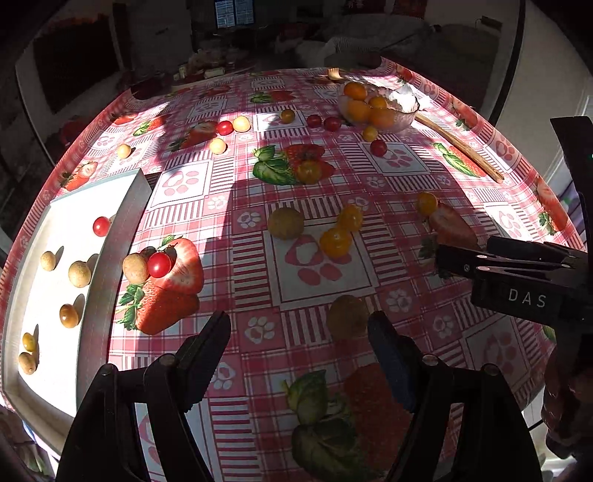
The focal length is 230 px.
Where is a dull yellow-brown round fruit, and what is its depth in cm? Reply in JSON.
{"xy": [347, 320], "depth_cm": 12.8}
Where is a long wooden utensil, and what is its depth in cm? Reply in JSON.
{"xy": [462, 146], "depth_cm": 26.4}
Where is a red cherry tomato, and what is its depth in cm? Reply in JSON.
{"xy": [159, 263], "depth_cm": 14.9}
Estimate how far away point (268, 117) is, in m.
0.30
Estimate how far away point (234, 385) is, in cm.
11.9
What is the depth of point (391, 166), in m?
0.23
